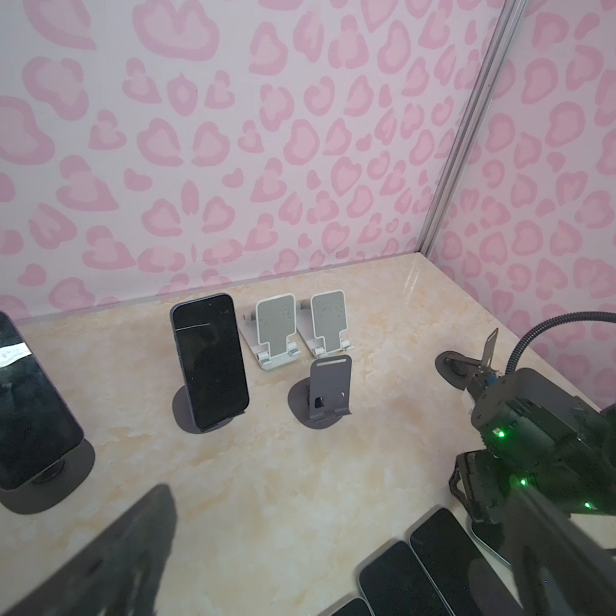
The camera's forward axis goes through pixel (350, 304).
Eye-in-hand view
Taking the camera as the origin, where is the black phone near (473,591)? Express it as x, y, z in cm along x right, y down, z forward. (14.7, 28.8, 37.5)
